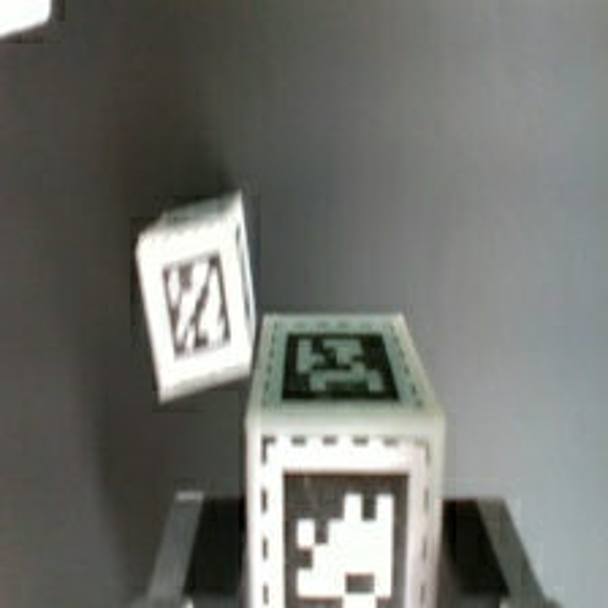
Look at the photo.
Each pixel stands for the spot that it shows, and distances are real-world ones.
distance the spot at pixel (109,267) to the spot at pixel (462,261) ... 5.6in
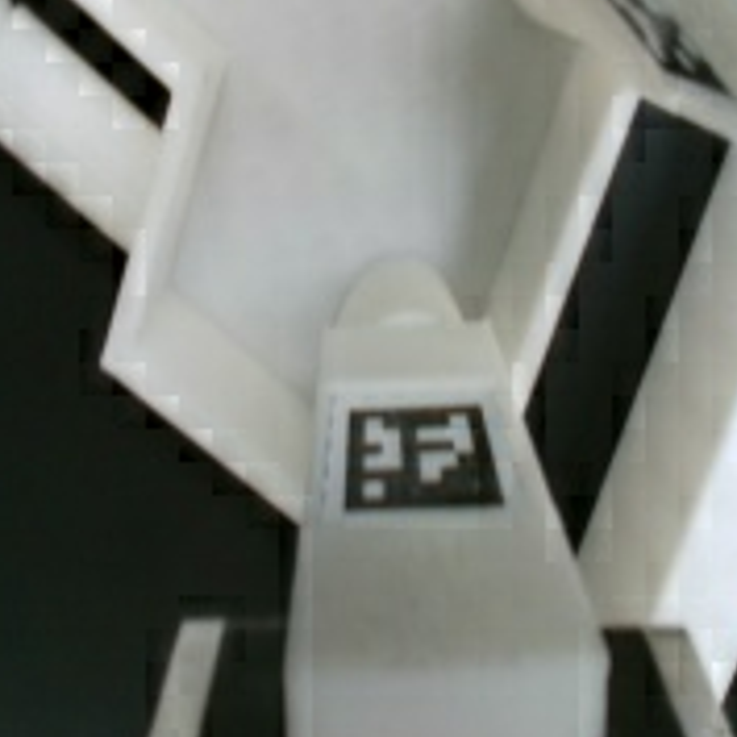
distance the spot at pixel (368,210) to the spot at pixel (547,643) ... 3.5in
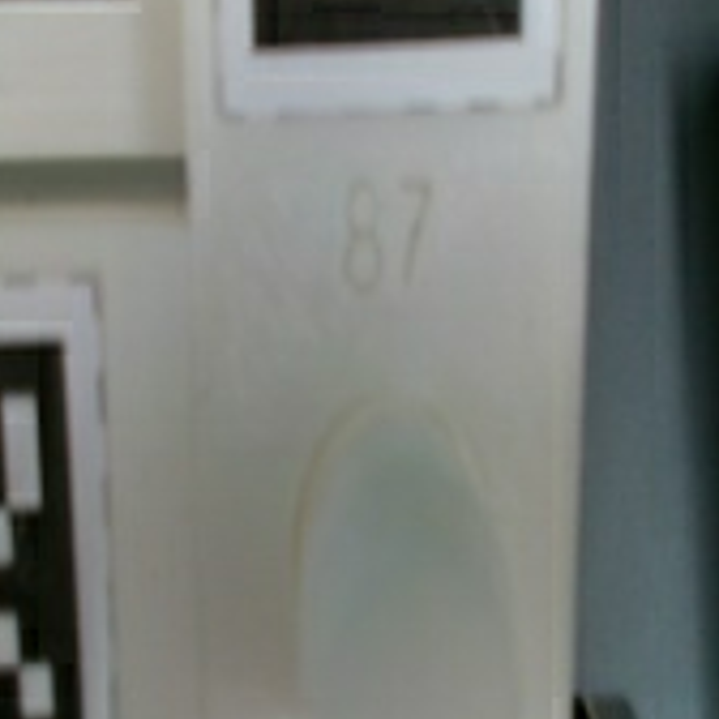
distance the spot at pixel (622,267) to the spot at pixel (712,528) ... 1.7in
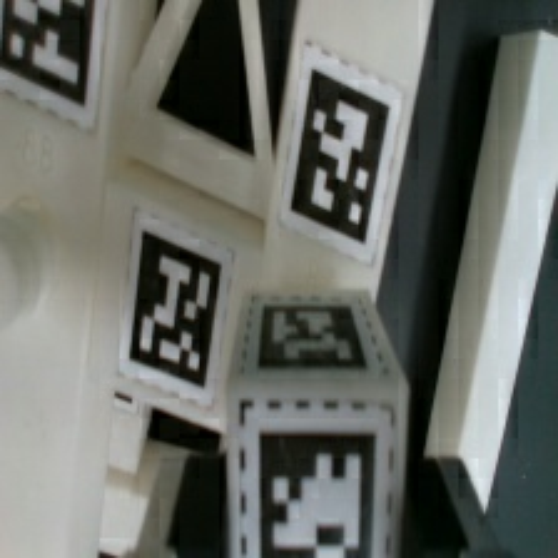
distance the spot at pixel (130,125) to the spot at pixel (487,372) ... 6.4in
